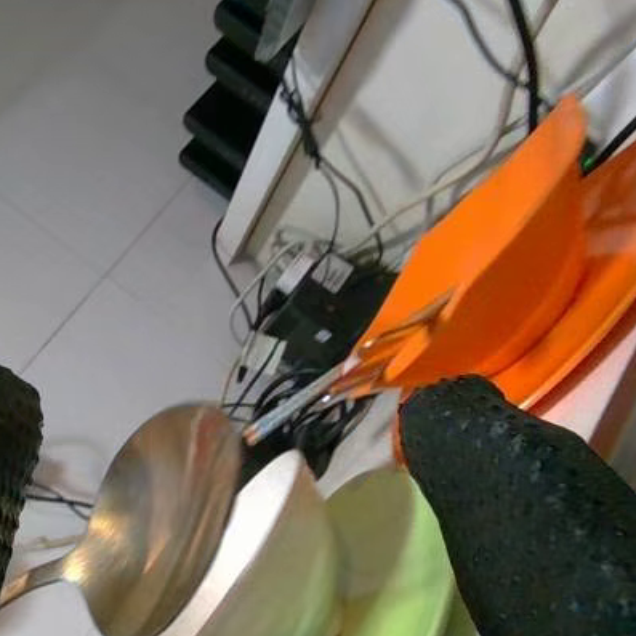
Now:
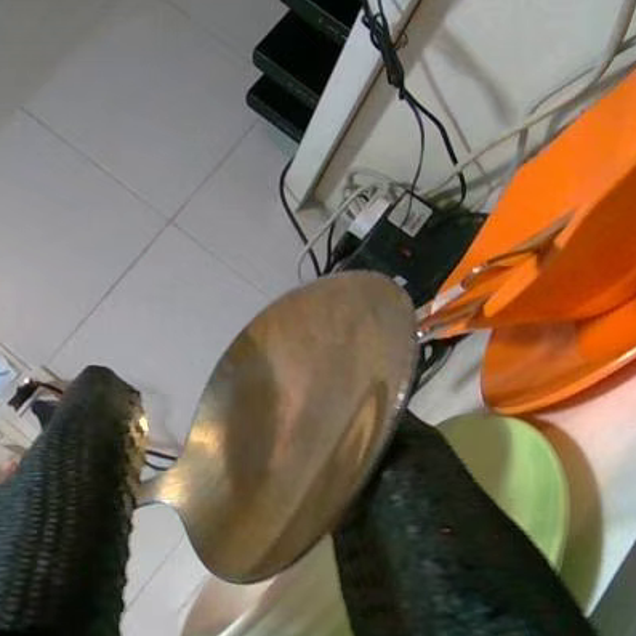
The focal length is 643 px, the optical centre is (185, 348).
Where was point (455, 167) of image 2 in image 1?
[372, 228]
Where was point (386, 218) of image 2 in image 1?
[310, 276]
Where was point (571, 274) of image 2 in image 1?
[459, 341]
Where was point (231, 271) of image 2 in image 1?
[166, 323]
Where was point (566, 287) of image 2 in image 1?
[456, 352]
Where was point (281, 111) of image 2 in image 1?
[212, 170]
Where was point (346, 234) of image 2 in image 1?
[274, 290]
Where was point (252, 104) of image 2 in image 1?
[184, 164]
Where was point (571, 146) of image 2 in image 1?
[464, 218]
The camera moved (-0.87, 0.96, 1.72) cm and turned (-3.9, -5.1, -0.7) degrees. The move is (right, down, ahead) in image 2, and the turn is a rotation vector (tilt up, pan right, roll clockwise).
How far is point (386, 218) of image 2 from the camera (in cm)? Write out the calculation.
Match in image 1: (310, 276)
Lens distortion: small
With the camera's turn undone = (310, 276) rotated by (3.9, 5.1, 0.7) degrees = (373, 231)
Parallax in x = 373 - 386 = -13 px
Pixels from centre = 373 - 185 = 188 px
Depth = (focal length · move right - pixels from centre · move ahead) / parallax = (643 · (-0.87) - 188 · 1.72) / (-13) = (-559.41 - 323.36) / (-13) = -882.77 / (-13) = 67.9 cm
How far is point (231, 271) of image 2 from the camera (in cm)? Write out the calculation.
Match in image 1: (166, 323)
Lens distortion: small
With the camera's turn undone = (166, 323) rotated by (3.9, 5.1, 0.7) degrees = (224, 279)
Parallax in y = 279 - 271 = 8 px, too small to triangulate
Depth ≈ 88.5 cm
